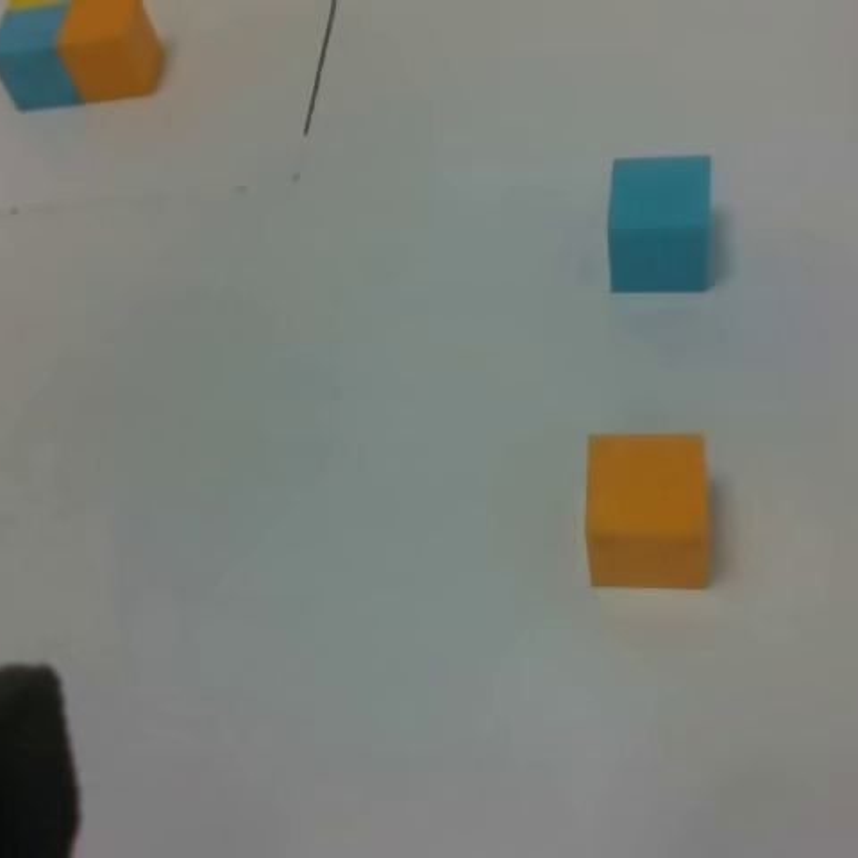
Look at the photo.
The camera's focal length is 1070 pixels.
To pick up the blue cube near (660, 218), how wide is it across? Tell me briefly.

Close to 1.6 in.

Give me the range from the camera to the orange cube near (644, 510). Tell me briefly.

14.2 in.

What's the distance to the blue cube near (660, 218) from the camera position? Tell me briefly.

I'd say 17.1 in.

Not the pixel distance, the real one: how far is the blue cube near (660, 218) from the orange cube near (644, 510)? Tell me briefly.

Close to 5.4 in.

